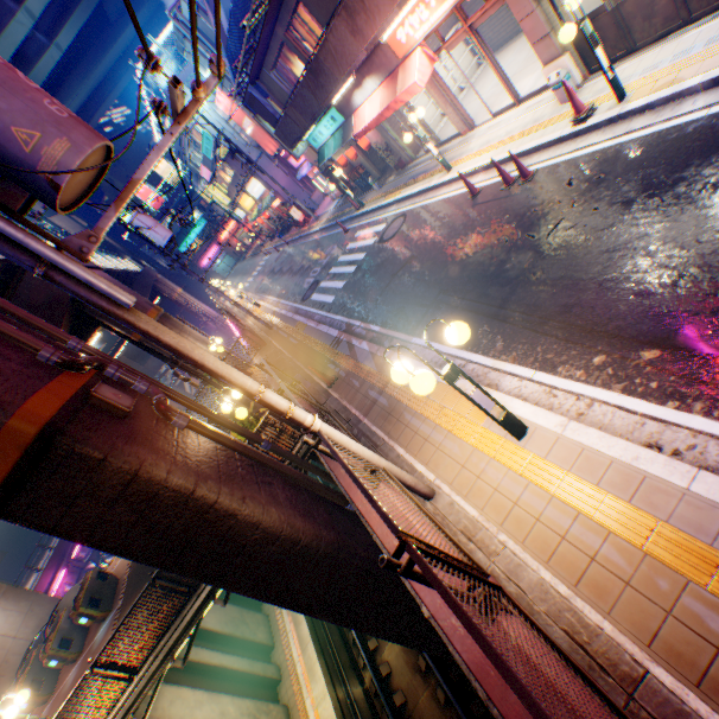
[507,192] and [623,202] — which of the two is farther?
[507,192]

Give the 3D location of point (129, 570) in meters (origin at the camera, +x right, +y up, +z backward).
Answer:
(-9.06, -8.32, -14.82)

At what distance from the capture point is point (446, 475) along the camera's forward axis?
580 centimetres

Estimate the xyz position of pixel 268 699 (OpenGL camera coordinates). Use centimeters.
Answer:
(-327, -1225, -1347)

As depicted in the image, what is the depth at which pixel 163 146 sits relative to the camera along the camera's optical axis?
362 centimetres

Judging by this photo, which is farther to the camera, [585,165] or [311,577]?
[585,165]

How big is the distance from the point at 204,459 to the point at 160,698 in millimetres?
9951

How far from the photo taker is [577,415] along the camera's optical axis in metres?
4.97

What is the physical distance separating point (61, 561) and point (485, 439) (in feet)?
121

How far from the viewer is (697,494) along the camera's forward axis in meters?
3.47

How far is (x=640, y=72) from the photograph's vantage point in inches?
310

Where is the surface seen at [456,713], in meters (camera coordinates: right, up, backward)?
(2.69, -9.86, -10.41)

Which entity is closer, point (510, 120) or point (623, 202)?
point (623, 202)

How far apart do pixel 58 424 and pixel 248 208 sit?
42.3m

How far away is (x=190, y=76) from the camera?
27133mm

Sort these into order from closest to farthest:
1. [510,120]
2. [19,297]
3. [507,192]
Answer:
[507,192]
[510,120]
[19,297]

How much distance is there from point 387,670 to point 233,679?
18.3 feet

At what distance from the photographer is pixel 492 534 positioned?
4.71 m

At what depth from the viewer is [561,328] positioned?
19.7 ft

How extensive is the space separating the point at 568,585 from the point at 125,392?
281 inches

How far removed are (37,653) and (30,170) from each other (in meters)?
19.6

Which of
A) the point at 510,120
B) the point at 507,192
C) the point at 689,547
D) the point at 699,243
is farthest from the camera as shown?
the point at 510,120

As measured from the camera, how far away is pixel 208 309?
47581 millimetres
